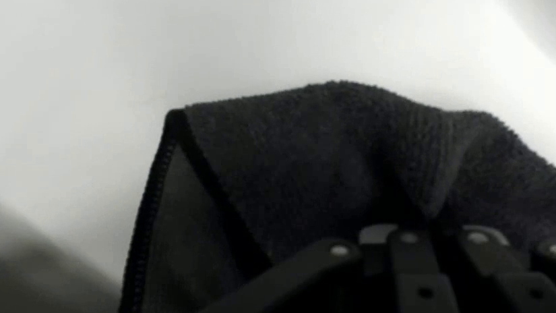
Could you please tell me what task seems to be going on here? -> Handling or folding a cloth
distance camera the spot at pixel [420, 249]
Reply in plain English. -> Roughly 0.120 meters from the viewpoint.
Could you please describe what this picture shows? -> A dark grey, fuzzy cloth with a stitched edge is bunched up against a pale surface, with the black fingers of a gripper at the bottom of the view.
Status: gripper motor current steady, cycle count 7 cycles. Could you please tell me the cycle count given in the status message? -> The cycle count is 7 cycles.
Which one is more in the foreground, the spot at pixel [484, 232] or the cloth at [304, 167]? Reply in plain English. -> Looks like the spot at pixel [484, 232].
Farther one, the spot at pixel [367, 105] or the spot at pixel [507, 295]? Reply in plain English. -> That's the spot at pixel [367, 105].
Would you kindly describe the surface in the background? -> It is a plain, smooth surface that looks white or pale grey.
